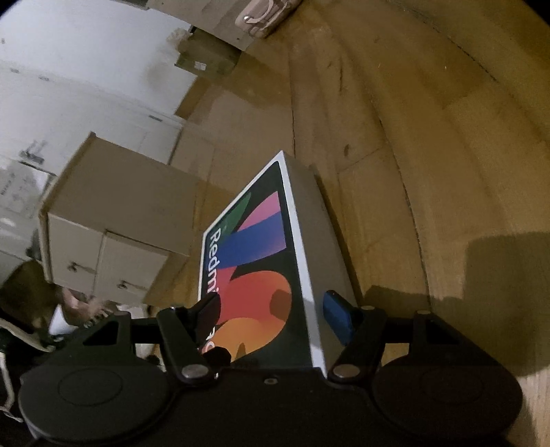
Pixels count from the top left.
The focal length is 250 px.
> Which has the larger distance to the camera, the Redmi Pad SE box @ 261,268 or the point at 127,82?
point at 127,82
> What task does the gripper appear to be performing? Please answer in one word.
Grasping
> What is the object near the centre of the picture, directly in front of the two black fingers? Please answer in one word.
Box
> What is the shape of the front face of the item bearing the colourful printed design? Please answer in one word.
Rectangular
